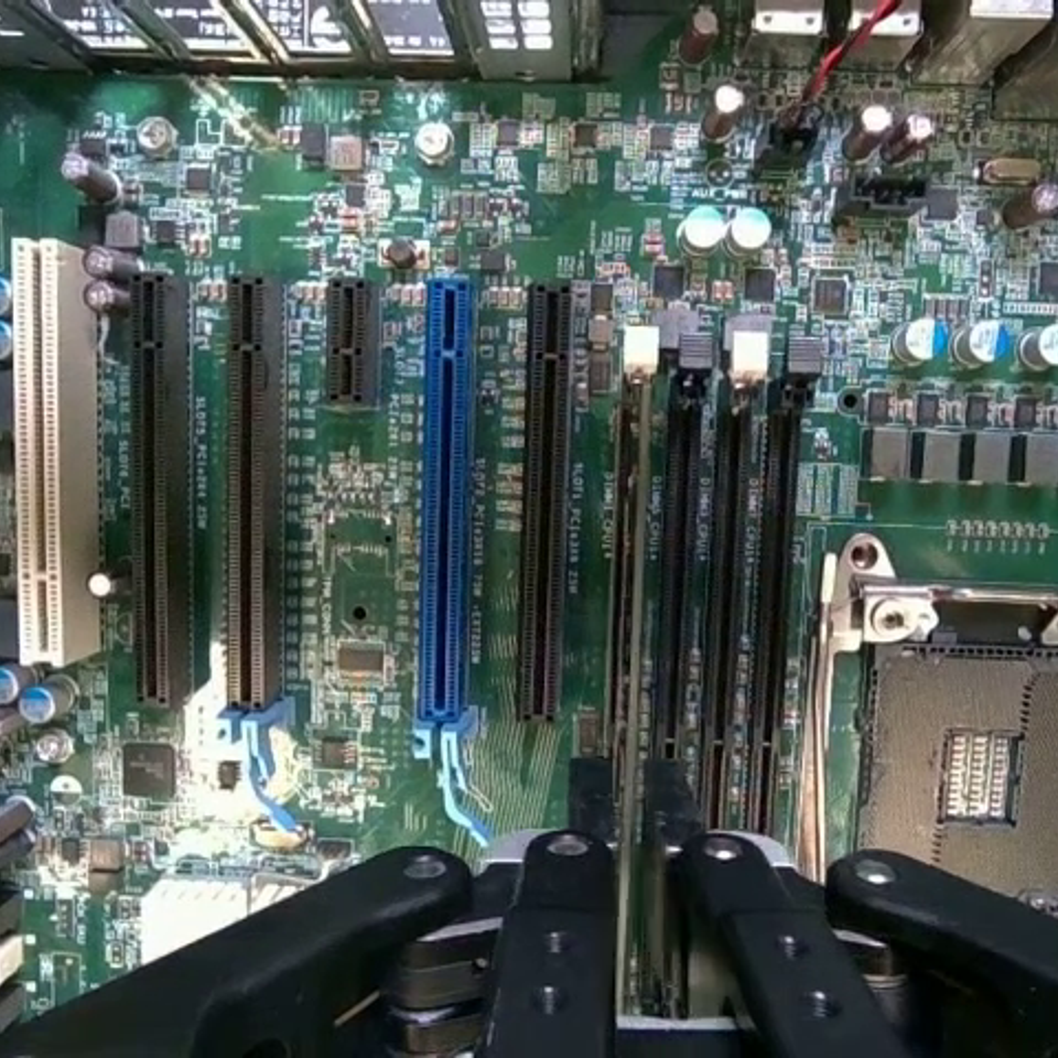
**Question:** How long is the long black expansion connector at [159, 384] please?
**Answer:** About 0.088 m, I think.

